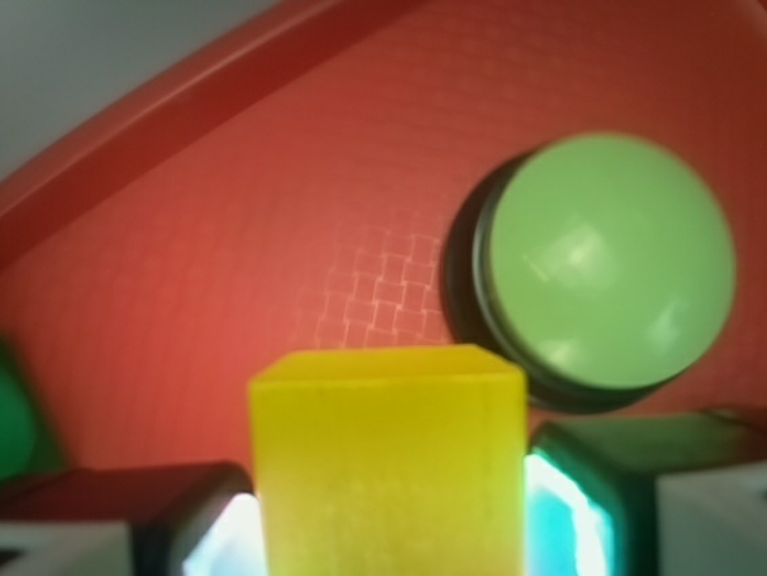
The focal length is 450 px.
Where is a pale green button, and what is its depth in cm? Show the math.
Position in the image: (608, 271)
Endpoints: (530, 153), (670, 380)
Apparent size = sqrt((670 - 530)**2 + (380 - 153)**2) = 267 px
Real size ~ 7.1 cm
Distance = focal length * real size / apparent size = 450 * 7.1 / 267 = 12.0 cm
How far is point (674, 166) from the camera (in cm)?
11.8
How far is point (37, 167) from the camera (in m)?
0.142
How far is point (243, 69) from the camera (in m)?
0.148
